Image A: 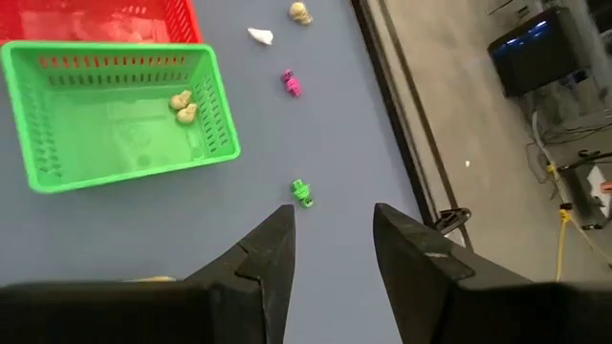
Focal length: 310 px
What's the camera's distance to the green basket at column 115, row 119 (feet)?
1.0
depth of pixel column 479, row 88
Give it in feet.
8.0
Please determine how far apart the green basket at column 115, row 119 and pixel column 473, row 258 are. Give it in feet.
1.0
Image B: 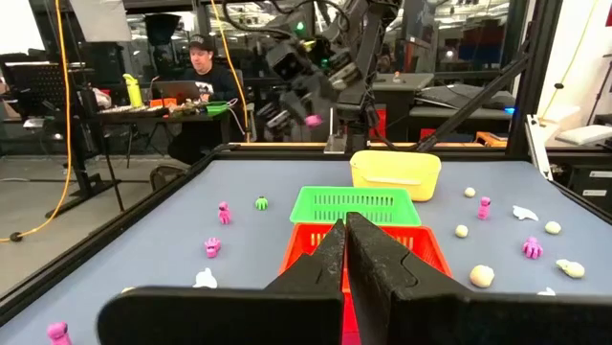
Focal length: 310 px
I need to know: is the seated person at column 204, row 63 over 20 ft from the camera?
no
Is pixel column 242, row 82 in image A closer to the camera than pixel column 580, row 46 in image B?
yes
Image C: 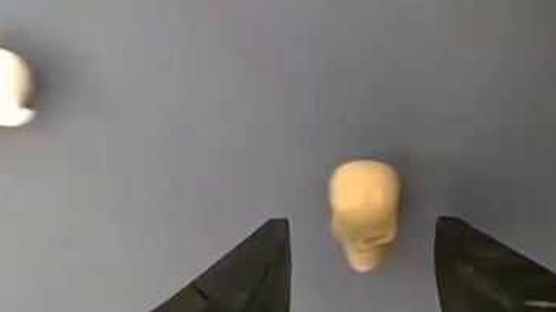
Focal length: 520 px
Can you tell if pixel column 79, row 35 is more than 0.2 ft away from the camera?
yes
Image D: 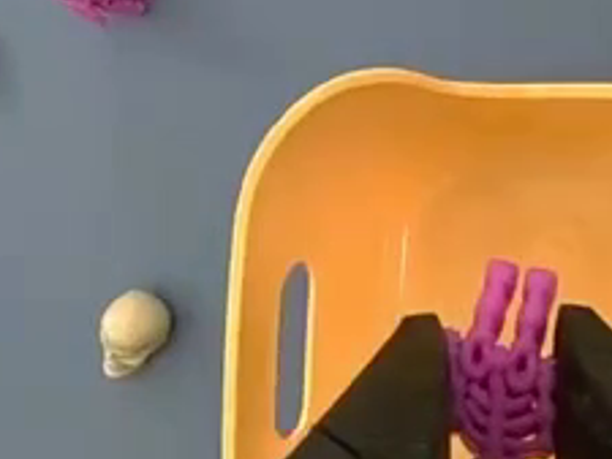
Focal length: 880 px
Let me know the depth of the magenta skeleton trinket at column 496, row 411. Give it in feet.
0.3
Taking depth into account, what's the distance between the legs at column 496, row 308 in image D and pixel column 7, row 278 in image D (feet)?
0.6
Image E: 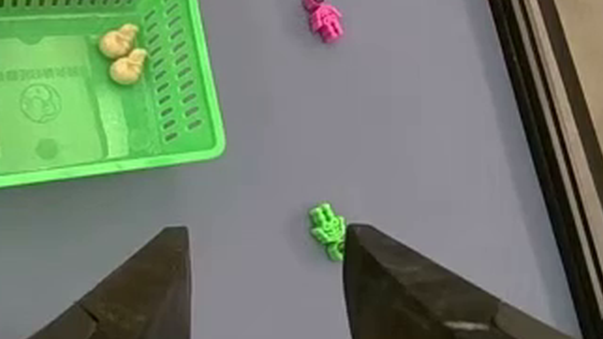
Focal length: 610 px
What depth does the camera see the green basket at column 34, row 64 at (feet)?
1.0
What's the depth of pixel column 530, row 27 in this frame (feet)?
1.6
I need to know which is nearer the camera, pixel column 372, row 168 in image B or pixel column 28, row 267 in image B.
pixel column 372, row 168 in image B
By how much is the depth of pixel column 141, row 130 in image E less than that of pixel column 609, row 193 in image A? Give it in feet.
8.2
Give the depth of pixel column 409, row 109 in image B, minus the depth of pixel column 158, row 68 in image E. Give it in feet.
2.4
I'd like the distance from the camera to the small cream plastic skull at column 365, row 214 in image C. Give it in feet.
0.3
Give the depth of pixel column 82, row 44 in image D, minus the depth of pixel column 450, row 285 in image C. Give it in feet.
0.5
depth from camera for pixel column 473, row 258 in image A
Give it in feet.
0.2
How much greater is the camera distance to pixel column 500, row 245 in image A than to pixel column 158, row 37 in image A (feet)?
5.7
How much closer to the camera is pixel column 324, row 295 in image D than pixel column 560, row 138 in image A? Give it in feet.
8.6
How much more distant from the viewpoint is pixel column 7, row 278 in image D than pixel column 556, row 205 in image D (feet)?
0.2
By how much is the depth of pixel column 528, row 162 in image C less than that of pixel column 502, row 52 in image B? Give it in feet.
10.8
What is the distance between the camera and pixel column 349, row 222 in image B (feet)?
0.3
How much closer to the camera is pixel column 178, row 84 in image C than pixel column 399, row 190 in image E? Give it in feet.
1.0
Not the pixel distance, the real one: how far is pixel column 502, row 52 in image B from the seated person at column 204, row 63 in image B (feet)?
10.4
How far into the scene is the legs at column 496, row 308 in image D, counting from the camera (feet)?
0.3
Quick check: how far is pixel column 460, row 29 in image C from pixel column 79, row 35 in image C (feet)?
0.3
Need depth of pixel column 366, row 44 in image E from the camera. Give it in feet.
1.4
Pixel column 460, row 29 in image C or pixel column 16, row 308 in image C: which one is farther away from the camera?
pixel column 16, row 308 in image C
